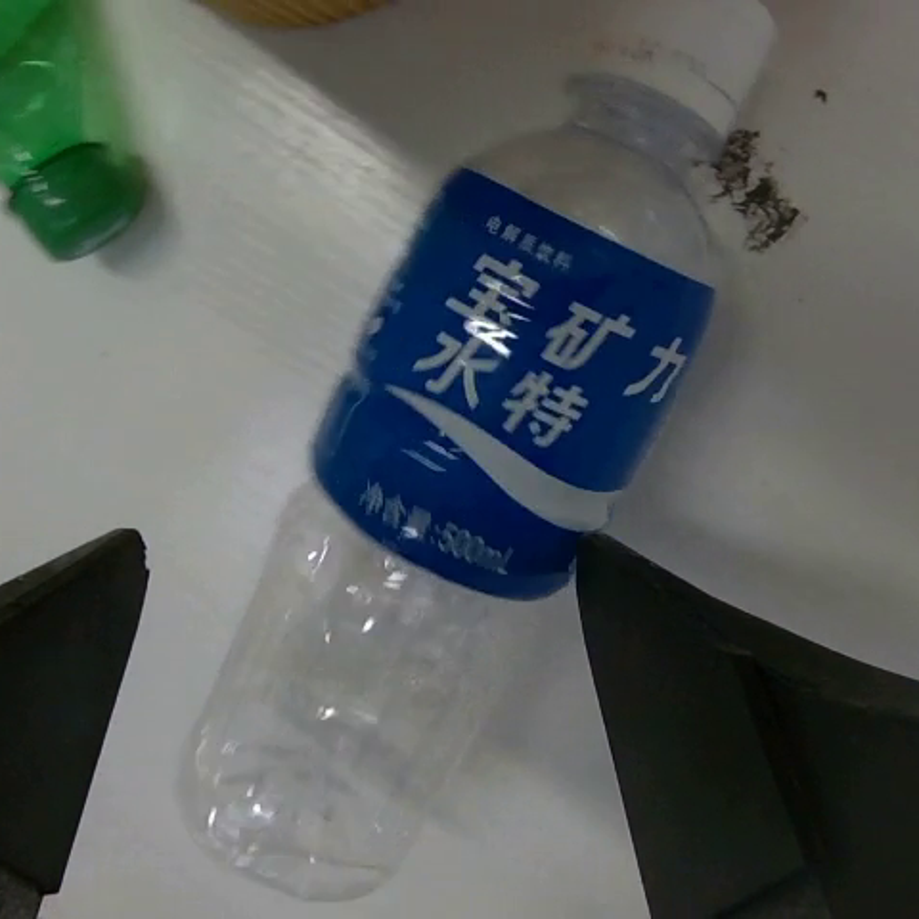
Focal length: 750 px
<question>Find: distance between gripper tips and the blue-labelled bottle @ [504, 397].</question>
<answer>About 1.7 in.</answer>
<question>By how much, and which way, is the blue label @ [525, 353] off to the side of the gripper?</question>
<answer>1.2 in to the right.</answer>
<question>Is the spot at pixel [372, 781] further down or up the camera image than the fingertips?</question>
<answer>Down.</answer>
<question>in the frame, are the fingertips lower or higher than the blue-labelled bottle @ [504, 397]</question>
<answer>Lower.</answer>
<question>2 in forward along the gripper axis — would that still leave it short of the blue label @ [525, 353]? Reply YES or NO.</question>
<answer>NO.</answer>
